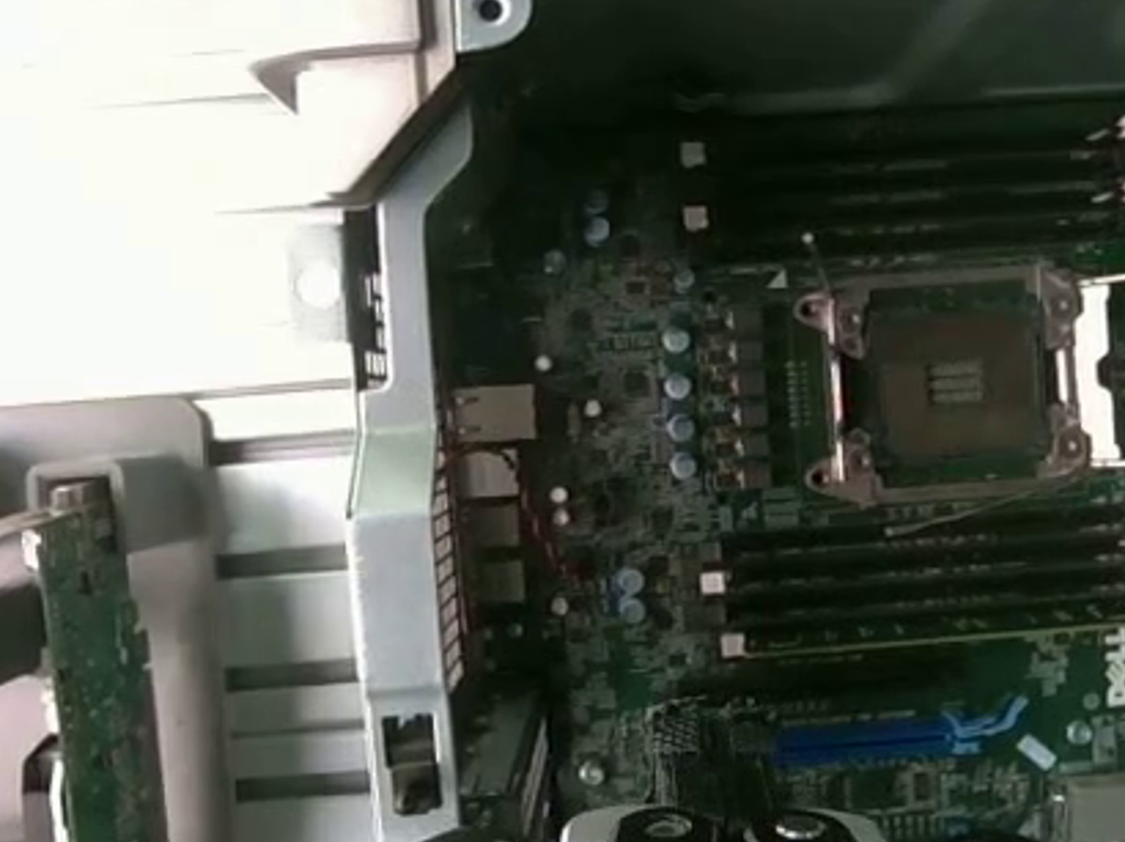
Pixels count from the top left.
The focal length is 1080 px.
the CPU socket width (real): 8.1 cm
the CPU socket depth value: 35.6 cm
line length the CPU socket at (x=948, y=366) to the motherboard at (x=912, y=462): 3.4 cm
distance from camera to the motherboard at (x=912, y=462): 35.6 cm
